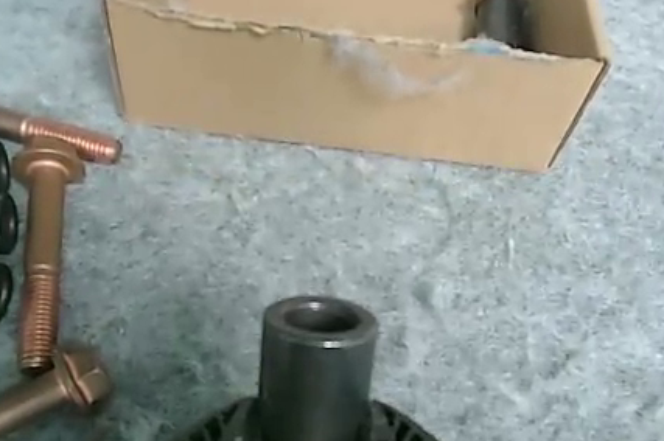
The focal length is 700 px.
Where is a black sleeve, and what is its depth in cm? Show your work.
Position in the image: (321, 350)
Endpoints: (261, 408), (366, 416)
Size in the image = √((366 - 261)² + (416 - 408)²) = 105 px
Real size ≈ 1.8 cm
Distance from the camera = focal length × real size / size in the image = 700 × 1.8 / 105 = 12.0 cm
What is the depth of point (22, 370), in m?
0.186
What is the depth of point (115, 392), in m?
0.190
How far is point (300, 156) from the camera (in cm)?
24.7
